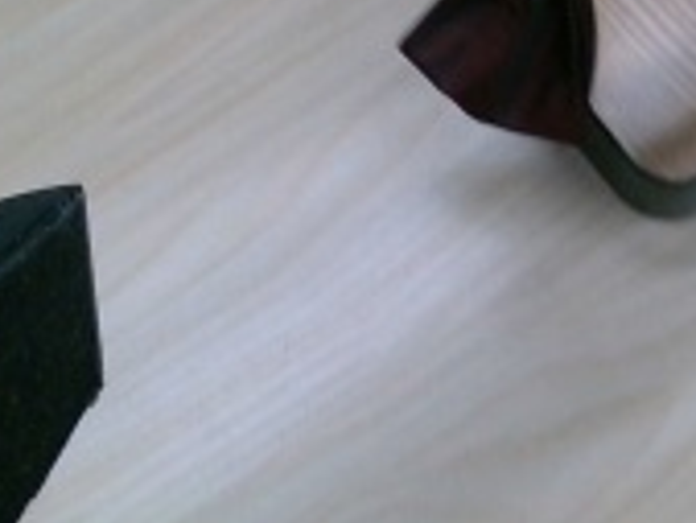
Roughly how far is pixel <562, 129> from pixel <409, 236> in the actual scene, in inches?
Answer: 2.3in
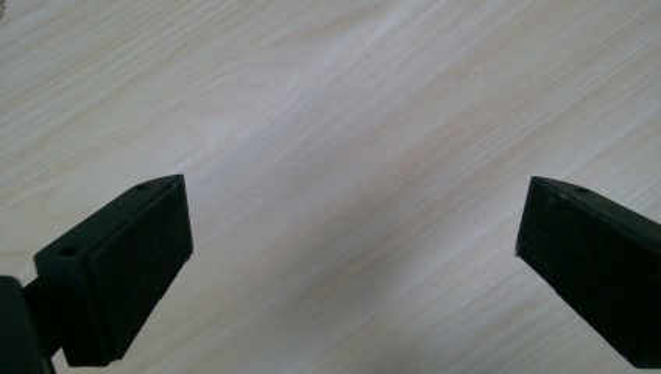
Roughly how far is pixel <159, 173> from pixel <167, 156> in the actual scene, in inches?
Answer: 0.4in
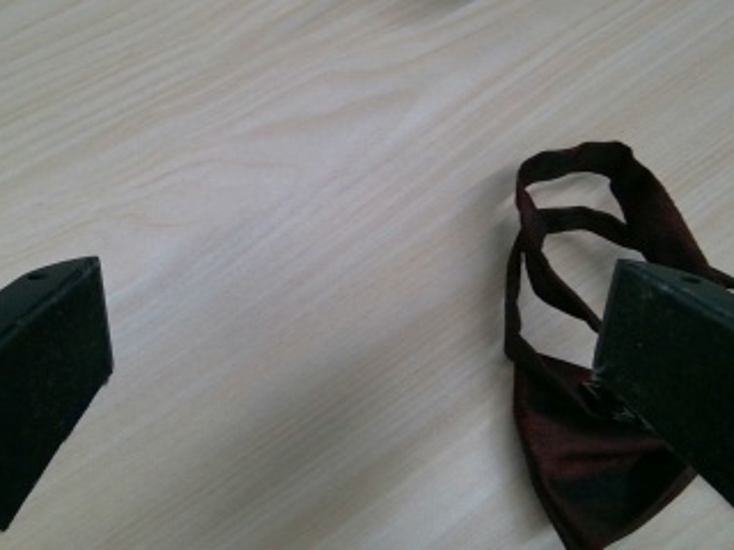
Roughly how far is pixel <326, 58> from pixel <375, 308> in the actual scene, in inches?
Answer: 4.2in
